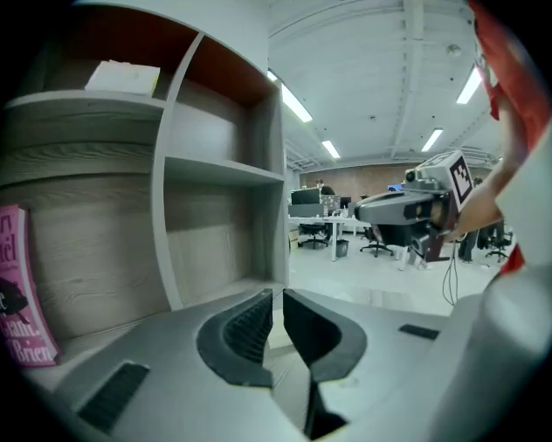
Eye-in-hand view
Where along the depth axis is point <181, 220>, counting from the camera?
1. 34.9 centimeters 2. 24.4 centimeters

2

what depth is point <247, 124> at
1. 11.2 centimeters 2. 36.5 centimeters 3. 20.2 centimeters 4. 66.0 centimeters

2

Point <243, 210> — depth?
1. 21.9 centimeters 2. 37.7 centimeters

2

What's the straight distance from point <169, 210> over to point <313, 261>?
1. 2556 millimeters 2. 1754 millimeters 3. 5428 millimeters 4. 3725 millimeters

1

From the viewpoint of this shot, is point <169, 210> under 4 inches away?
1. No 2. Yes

1

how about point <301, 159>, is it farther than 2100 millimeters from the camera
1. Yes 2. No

1

